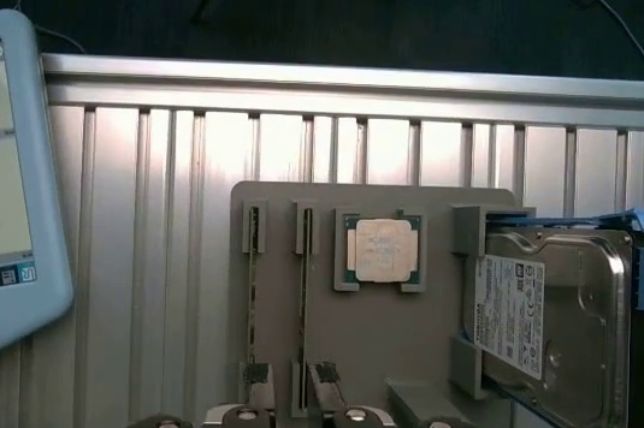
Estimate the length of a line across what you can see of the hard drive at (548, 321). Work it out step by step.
Actual size ≈ 9.8 cm
Edge pixels: (545, 416), (551, 229)
Size in the image = sqrt((551 - 545)^2 + (416 - 229)^2) = 187 px
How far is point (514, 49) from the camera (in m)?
1.19
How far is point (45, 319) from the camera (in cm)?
30.6
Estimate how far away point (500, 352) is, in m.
0.29
